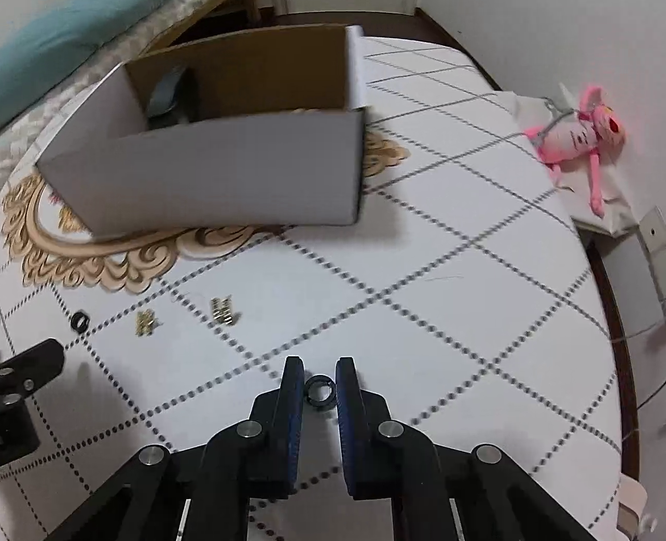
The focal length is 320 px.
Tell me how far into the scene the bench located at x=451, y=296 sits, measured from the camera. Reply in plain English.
The bench located at x=451, y=296 is at a depth of 14.5 centimetres.

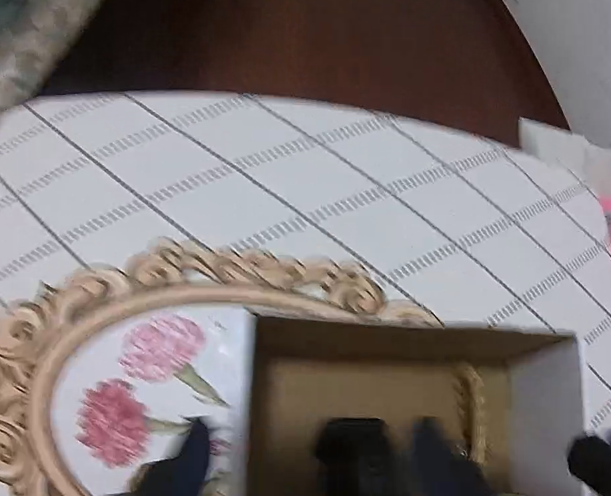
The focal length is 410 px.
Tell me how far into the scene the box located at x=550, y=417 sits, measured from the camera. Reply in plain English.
The box located at x=550, y=417 is at a depth of 18.5 centimetres.

